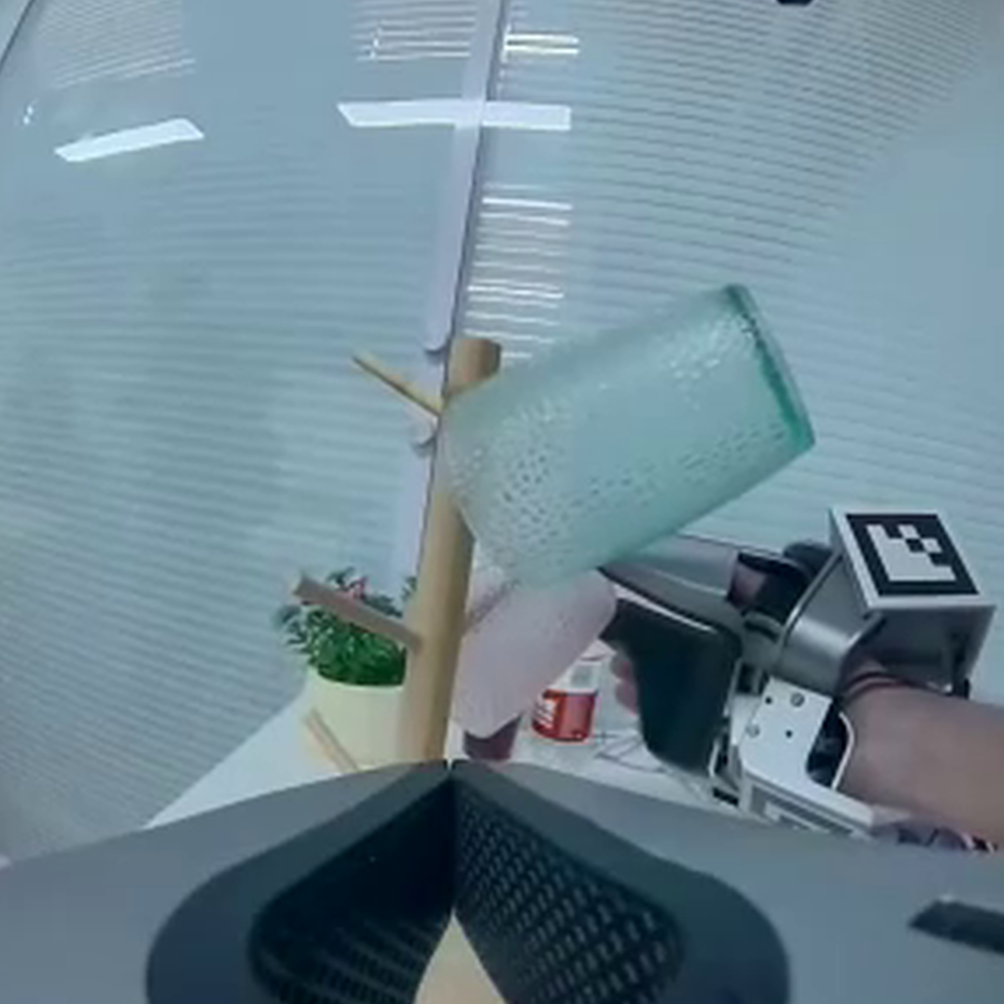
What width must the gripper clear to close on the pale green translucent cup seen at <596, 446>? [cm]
6.4 centimeters.
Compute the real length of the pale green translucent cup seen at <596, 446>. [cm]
10.1 centimeters.
